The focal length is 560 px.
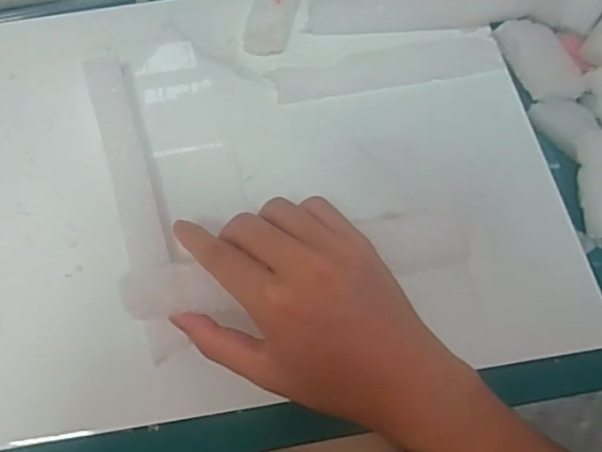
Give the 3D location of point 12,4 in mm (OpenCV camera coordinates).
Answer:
(-230, -177, 399)

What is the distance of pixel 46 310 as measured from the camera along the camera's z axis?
0.343 metres

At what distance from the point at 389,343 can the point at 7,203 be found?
25.7cm

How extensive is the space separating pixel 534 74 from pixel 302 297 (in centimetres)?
26.4

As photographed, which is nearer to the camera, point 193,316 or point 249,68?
point 193,316

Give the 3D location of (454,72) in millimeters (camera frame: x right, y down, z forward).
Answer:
(110, -116, 437)

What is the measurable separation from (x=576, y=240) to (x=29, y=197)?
1.193 ft

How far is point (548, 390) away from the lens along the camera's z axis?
1.272 ft

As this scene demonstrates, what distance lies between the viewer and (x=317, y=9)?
42.4 cm

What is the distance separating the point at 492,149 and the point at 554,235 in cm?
6.7

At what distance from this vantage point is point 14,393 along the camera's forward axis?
332mm

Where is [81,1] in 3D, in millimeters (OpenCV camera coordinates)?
(-177, -181, 412)

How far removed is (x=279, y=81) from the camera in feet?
1.345

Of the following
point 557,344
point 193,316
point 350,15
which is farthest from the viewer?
point 350,15

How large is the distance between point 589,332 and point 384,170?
0.154 meters

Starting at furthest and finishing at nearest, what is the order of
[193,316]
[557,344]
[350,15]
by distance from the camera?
[350,15], [557,344], [193,316]

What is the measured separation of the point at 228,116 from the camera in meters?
0.400

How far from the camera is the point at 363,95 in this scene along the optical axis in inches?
16.53

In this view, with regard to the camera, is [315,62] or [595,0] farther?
[595,0]

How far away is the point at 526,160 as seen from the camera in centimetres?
42.6

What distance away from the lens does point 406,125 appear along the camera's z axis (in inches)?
16.63

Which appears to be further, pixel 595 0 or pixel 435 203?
pixel 595 0

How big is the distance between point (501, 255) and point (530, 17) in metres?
0.181
